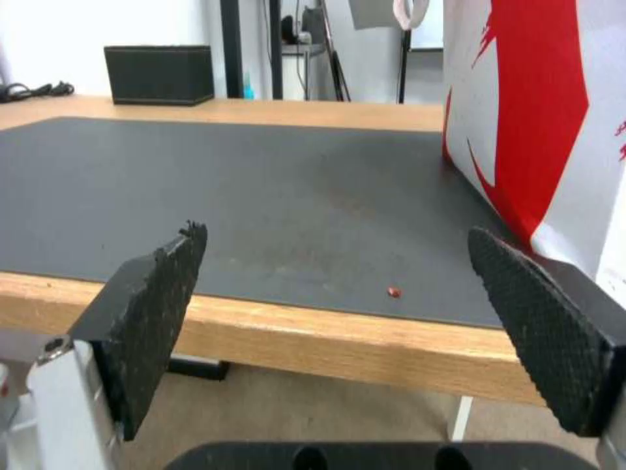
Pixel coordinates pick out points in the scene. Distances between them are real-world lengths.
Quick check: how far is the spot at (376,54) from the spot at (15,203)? around 2918 millimeters
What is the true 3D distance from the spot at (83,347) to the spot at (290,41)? around 2161 millimeters
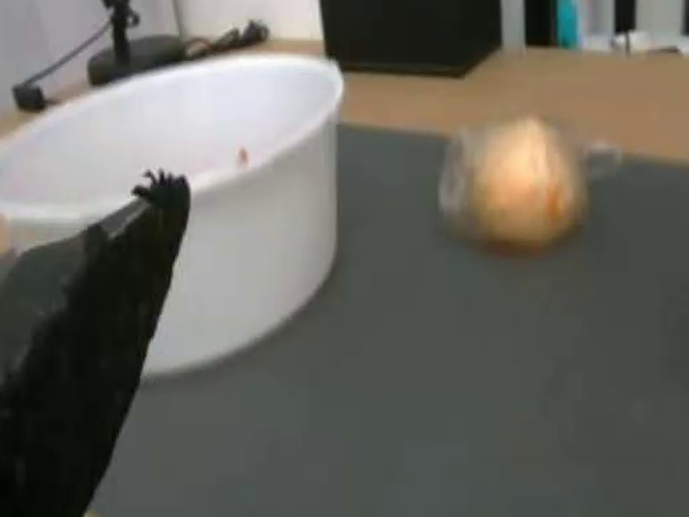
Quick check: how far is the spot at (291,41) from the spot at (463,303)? around 699 millimeters
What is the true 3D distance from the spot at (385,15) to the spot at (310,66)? around 315 millimeters
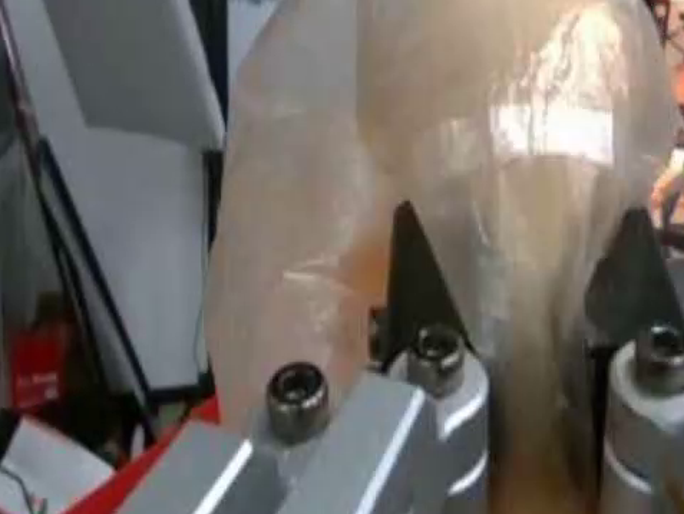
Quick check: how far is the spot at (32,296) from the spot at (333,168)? around 2962 millimeters
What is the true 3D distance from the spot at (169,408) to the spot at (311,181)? around 2920 millimeters
